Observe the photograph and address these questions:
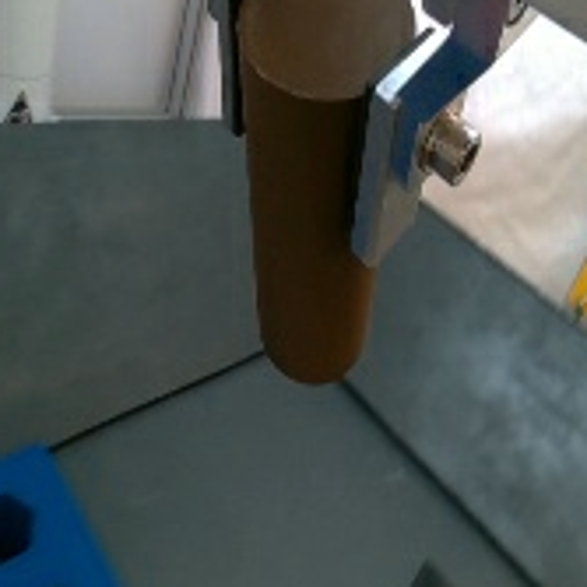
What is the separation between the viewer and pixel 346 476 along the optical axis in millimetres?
562

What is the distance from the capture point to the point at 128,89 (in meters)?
1.032

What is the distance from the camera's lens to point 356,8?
124mm

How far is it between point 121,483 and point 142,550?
2.06 inches

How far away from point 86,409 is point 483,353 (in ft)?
1.395

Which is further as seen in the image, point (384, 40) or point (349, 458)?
point (349, 458)

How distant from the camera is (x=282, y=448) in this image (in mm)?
557

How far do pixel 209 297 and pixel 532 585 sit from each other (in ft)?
1.274

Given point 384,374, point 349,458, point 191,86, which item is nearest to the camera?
point 349,458

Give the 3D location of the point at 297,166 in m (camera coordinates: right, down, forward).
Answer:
(0.001, -0.021, 0.124)

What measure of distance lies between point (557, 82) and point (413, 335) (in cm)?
29.7

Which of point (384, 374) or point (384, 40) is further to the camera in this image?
point (384, 374)

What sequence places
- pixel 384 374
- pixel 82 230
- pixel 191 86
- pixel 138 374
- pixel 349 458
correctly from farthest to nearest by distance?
pixel 191 86
pixel 384 374
pixel 349 458
pixel 138 374
pixel 82 230

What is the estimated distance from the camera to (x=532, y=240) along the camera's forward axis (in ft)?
2.397

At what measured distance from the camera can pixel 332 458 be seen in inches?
22.51

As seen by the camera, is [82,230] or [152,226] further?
[152,226]

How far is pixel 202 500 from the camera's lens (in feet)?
1.570

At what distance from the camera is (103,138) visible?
509 mm

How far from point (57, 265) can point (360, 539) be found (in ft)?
1.073

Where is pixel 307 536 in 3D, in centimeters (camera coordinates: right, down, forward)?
(1.2, 16.2, 49.4)

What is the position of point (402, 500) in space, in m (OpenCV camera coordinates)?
(0.111, 0.158, 0.568)

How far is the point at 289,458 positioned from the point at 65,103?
2.238ft

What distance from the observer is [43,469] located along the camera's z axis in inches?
14.96
